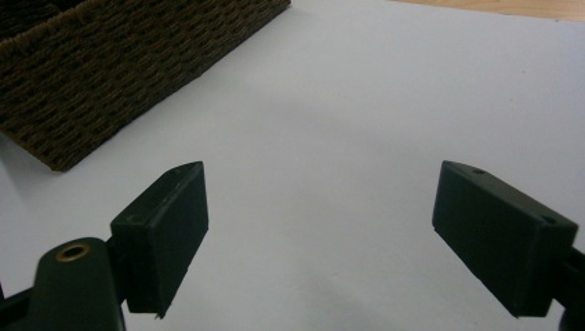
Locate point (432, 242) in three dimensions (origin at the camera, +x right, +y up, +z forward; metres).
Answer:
(0.092, -0.050, 0.195)

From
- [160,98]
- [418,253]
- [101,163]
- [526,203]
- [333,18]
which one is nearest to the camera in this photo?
[526,203]

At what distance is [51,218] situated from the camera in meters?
0.281

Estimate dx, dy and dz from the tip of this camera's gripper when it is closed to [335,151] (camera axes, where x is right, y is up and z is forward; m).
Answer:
(0.029, 0.019, 0.146)

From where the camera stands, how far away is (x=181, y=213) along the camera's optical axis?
81mm

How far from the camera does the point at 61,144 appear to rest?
306 millimetres

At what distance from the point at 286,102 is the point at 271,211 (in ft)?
0.415

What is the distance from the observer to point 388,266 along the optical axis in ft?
0.629

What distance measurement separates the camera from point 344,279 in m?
0.193

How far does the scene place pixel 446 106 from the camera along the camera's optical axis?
0.859ft

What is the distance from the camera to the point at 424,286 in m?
0.181

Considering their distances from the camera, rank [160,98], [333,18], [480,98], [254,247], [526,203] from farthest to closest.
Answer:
1. [333,18]
2. [160,98]
3. [480,98]
4. [254,247]
5. [526,203]

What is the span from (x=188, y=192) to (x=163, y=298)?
0.028 metres

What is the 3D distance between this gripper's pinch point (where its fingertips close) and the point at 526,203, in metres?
0.063

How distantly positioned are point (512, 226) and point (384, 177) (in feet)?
0.541

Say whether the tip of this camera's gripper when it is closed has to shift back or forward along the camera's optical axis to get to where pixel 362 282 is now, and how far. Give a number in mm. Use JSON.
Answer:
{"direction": "forward", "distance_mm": 78}

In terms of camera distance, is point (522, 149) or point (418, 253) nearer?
point (418, 253)

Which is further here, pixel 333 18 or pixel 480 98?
pixel 333 18

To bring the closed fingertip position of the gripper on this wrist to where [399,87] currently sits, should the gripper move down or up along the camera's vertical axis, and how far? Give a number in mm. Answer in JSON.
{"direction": "up", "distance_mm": 82}

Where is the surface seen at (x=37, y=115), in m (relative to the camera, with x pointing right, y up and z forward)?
(-0.241, 0.048, 0.283)

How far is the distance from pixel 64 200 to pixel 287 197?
227 mm

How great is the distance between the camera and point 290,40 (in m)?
0.382

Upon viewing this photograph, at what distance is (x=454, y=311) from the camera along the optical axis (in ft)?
0.556

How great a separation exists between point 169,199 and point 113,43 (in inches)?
11.75

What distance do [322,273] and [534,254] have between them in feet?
0.484

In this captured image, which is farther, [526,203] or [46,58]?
[46,58]

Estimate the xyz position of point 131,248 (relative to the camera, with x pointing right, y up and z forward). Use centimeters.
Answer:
(-3.6, -1.9, 6.7)
